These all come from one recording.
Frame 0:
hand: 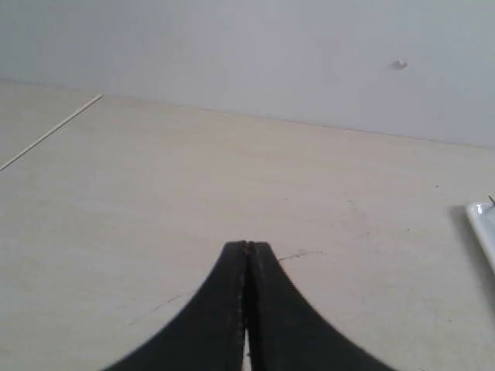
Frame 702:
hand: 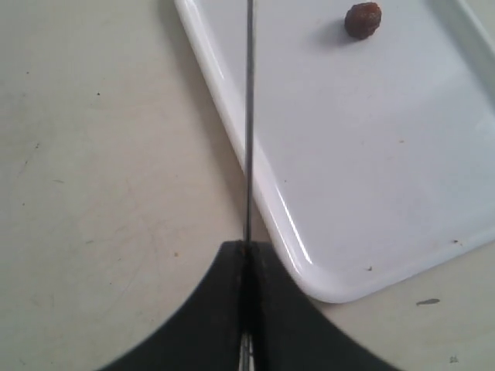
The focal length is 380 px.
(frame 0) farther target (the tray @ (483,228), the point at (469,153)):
point at (469,153)
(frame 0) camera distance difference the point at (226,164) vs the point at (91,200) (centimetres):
9.6
